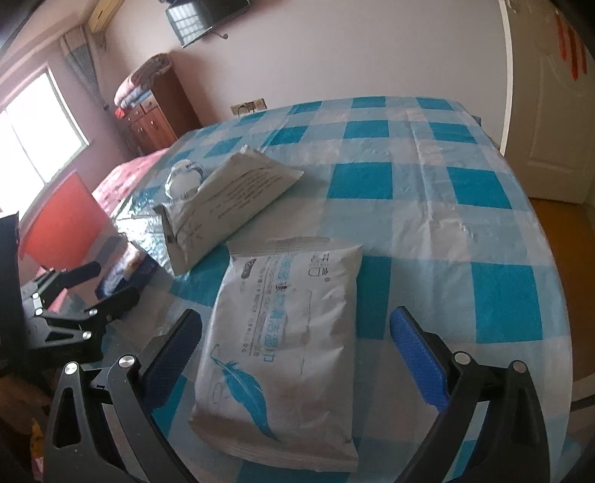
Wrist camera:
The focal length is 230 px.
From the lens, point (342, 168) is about 222 millimetres away.
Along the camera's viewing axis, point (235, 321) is 124 millimetres out.
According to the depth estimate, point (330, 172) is 222 millimetres from the camera.
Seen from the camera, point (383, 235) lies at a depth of 159 millimetres.
